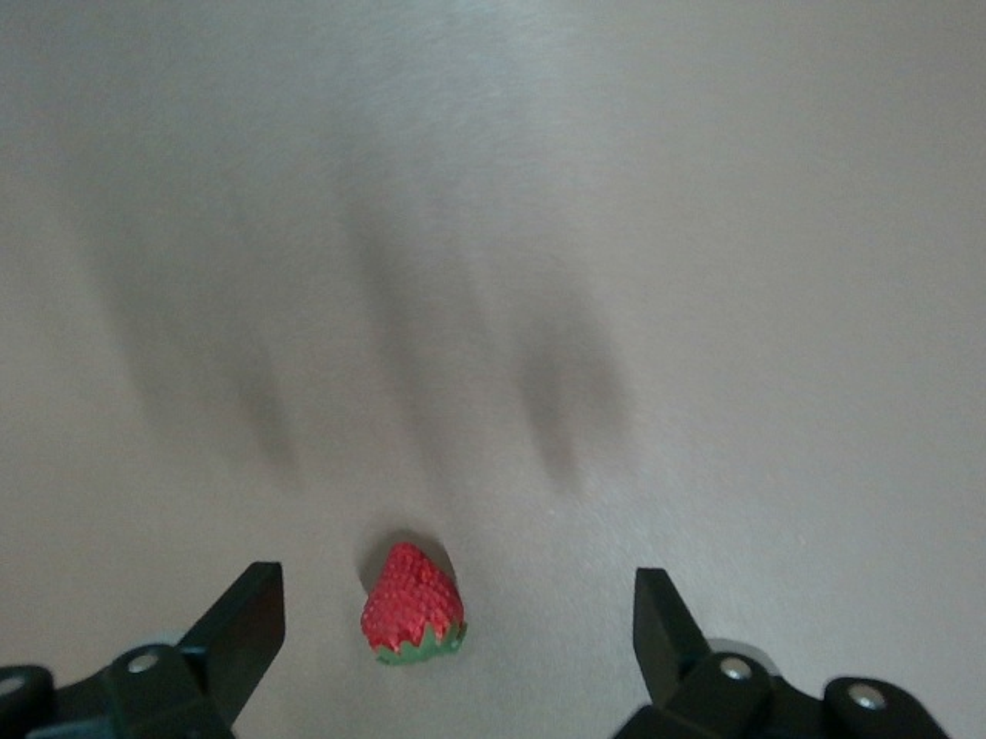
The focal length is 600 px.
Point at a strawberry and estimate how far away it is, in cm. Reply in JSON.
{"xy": [412, 622], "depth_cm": 17.8}
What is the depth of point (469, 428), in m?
0.197
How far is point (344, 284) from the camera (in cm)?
19.3
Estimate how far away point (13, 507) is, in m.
0.202
